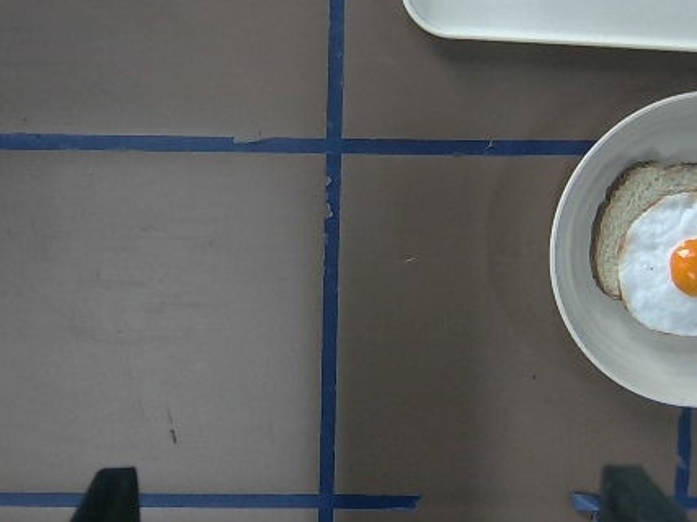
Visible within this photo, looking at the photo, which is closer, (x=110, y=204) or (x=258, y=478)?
(x=110, y=204)

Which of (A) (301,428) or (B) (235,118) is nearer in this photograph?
(B) (235,118)

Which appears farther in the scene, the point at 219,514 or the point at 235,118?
the point at 219,514

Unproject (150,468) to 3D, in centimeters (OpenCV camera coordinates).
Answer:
(-13.4, 14.1, 51.6)

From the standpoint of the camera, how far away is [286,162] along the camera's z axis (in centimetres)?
48.8

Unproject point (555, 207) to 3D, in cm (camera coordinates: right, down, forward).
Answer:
(13.6, -3.5, 50.4)

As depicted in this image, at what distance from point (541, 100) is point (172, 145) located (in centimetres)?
24.1

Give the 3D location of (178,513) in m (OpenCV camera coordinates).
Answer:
(-0.116, 0.172, 0.522)

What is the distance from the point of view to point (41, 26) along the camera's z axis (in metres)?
0.465

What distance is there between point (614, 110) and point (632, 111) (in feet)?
0.039

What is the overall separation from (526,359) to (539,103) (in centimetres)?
17.0

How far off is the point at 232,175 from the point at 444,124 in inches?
5.59

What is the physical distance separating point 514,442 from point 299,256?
19.4 centimetres

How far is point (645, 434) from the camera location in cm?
53.2

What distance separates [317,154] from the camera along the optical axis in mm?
489

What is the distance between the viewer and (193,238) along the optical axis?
493mm

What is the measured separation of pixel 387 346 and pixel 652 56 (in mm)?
256

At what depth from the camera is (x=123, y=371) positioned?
0.504m

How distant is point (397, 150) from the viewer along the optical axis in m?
0.491

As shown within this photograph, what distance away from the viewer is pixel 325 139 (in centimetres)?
48.7

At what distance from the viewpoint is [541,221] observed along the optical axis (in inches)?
19.85
